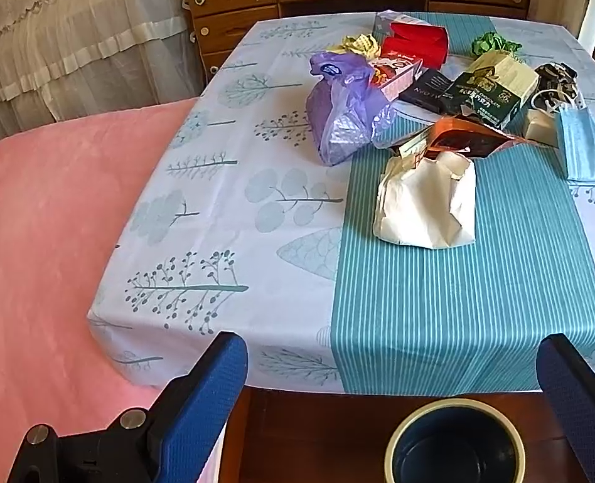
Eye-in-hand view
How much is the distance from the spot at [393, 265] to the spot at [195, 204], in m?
0.20 meters
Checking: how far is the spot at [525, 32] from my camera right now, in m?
0.51 meters
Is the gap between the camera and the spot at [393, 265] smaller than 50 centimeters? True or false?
true
